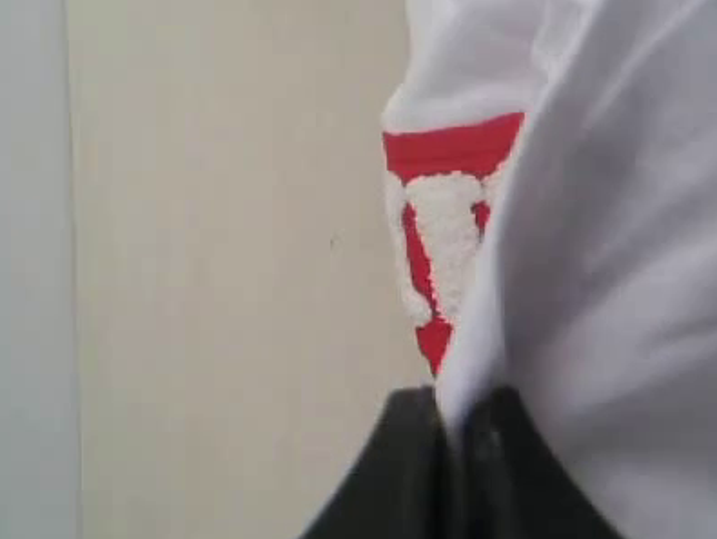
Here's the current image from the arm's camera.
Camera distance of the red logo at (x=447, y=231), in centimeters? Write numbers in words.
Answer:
Twenty-three centimetres.
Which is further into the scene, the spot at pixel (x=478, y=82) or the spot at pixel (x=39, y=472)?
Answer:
The spot at pixel (x=39, y=472).
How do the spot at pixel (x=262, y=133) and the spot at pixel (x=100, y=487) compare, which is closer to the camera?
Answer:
The spot at pixel (x=262, y=133).
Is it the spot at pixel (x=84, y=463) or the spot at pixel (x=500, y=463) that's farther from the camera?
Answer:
The spot at pixel (x=84, y=463).
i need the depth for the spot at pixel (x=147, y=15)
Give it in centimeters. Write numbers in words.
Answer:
Forty-two centimetres.
